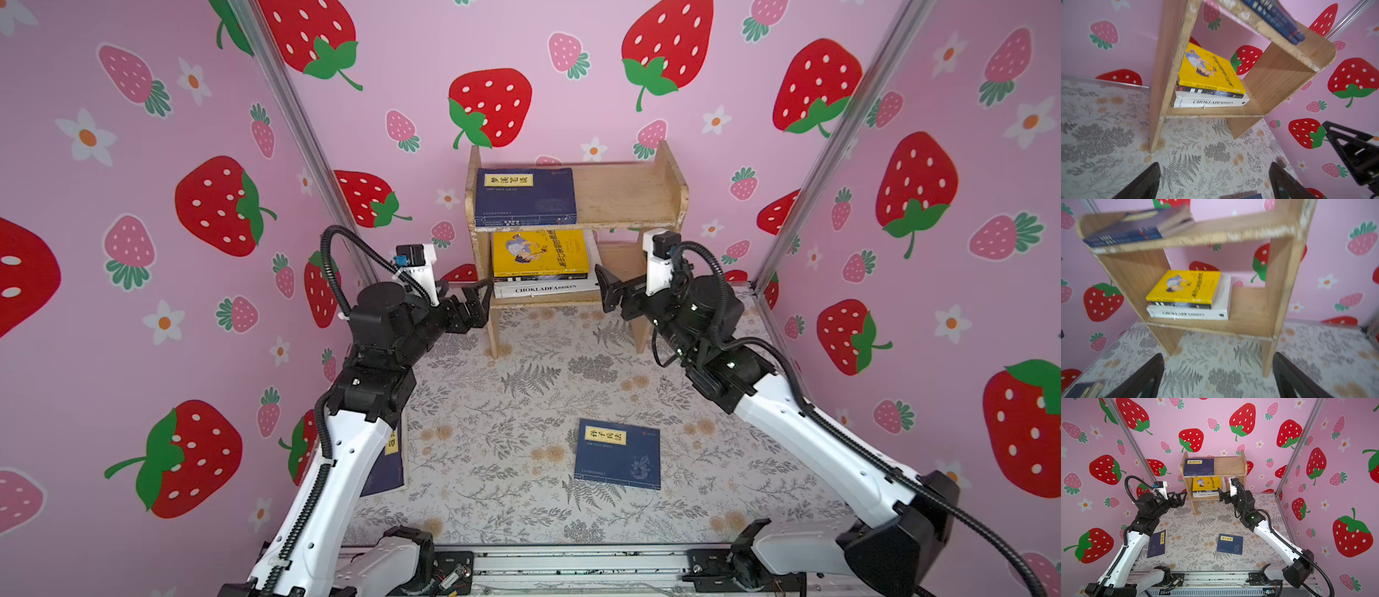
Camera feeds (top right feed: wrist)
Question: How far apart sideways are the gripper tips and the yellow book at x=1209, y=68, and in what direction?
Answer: left by 1.4 centimeters

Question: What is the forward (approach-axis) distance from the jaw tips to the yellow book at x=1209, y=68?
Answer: 25.4 centimeters

